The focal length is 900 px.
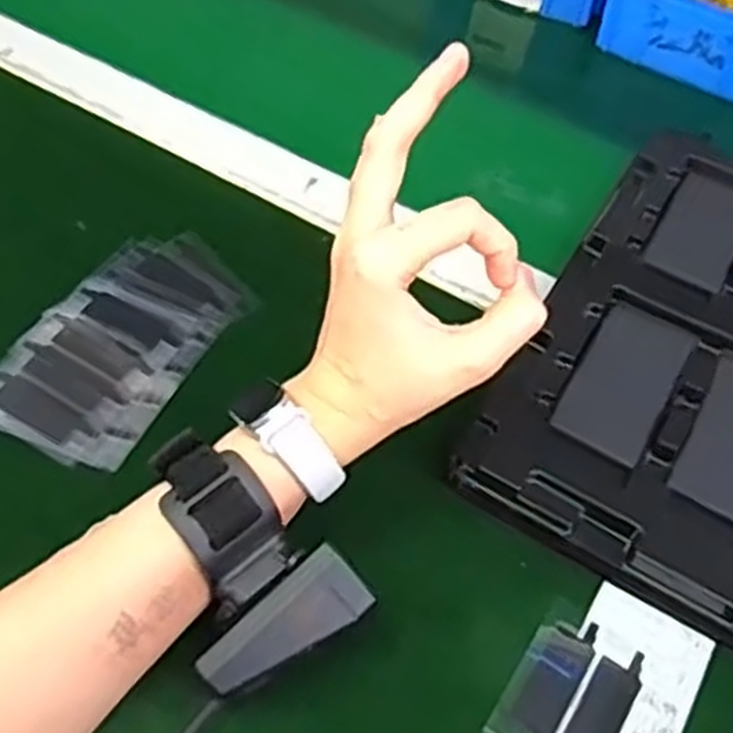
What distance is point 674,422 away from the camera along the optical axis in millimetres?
429

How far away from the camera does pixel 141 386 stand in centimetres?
45.2

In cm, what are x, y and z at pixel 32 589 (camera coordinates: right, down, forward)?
(-12.6, 8.3, 34.4)

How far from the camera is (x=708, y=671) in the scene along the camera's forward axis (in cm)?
39.0

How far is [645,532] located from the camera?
1.290 ft

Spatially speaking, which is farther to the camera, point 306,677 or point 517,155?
point 517,155

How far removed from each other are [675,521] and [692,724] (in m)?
0.081

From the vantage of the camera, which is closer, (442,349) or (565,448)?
(442,349)

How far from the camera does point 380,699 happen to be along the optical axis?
1.217 feet

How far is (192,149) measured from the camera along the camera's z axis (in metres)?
0.549

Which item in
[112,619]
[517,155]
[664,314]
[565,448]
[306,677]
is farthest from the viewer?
[517,155]

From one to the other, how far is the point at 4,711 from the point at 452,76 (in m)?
0.281

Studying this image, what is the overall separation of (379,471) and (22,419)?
17.8 centimetres

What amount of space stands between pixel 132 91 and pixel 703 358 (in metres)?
0.402

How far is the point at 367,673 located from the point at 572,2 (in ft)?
1.588

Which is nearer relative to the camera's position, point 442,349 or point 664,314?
point 442,349

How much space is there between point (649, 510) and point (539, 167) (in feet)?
0.867

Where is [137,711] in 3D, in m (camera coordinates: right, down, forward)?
(-0.091, 0.136, 0.364)

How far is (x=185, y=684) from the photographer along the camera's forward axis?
36.8 cm

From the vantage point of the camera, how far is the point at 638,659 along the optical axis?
0.392 metres

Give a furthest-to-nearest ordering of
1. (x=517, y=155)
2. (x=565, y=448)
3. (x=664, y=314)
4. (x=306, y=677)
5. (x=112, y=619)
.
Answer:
1. (x=517, y=155)
2. (x=664, y=314)
3. (x=565, y=448)
4. (x=306, y=677)
5. (x=112, y=619)

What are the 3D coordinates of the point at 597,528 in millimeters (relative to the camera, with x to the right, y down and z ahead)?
(101, 70, 401)

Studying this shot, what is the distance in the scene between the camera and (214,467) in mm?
351
